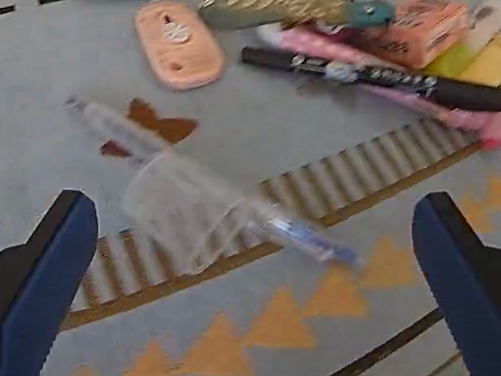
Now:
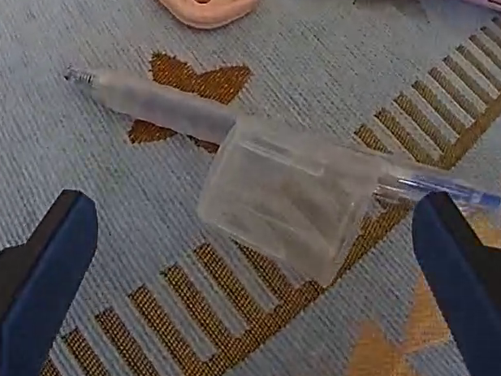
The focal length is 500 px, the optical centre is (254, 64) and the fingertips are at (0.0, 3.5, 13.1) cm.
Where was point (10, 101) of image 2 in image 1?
[28, 109]
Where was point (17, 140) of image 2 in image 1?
[26, 136]
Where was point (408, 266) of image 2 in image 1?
[266, 285]
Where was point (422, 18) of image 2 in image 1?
[352, 110]
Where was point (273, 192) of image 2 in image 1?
[184, 209]
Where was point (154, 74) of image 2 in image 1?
[130, 112]
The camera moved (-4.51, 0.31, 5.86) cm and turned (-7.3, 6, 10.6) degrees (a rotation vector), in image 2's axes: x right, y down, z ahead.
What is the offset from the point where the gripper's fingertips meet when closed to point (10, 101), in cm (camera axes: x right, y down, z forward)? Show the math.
In image 1: (28, 109)
Lens distortion: too large to triangulate
Estimated depth ≈ 14.3 cm
Right of the camera ≈ -7.6 cm
Down from the camera ≈ 1.1 cm
Offset = (right, down, depth) − fingertips = (-7.6, 1.1, 14.3) − (0.0, 3.5, 13.1) = (-7.6, -2.4, 1.2) cm
Would closing now pinch that exact spot? no
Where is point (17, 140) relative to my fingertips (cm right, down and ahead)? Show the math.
In image 1: (26, 136)
Lens distortion: too large to triangulate
Estimated depth ≈ 13.6 cm
Right of the camera ≈ -7.1 cm
Down from the camera ≈ 2.3 cm
Offset = (right, down, depth) − fingertips = (-7.1, 2.3, 13.6) − (0.0, 3.5, 13.1) = (-7.1, -1.2, 0.5) cm
Would closing now pinch that exact spot? no
